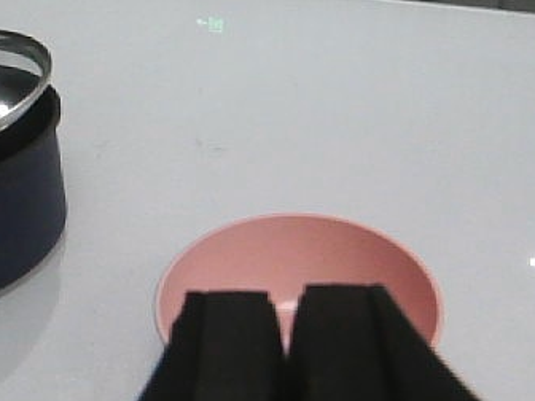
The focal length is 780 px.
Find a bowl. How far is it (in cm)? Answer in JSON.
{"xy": [274, 255], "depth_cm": 43.0}
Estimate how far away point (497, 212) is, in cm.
53.3
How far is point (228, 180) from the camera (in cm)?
56.8
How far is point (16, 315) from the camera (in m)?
0.442
